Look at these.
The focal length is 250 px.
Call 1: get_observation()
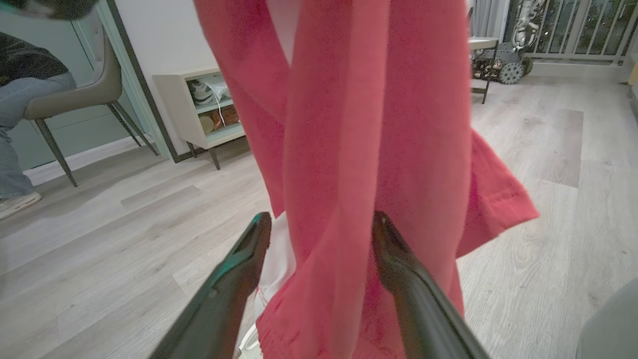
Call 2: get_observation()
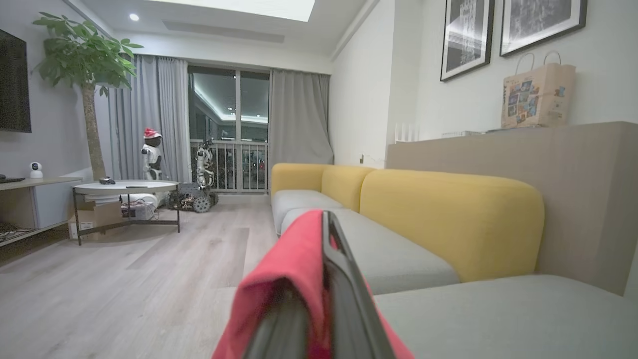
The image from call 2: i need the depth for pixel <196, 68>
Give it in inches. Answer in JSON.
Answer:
{"answer_in": 147.1}
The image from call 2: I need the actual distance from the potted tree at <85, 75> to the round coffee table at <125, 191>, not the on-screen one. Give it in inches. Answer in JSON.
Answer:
{"answer_in": 50.8}
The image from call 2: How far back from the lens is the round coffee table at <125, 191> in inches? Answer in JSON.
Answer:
{"answer_in": 76.1}
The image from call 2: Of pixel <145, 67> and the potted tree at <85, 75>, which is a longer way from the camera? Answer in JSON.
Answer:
{"answer": "pixel <145, 67>"}
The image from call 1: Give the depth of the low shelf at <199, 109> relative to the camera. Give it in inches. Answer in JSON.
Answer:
{"answer_in": 53.4}
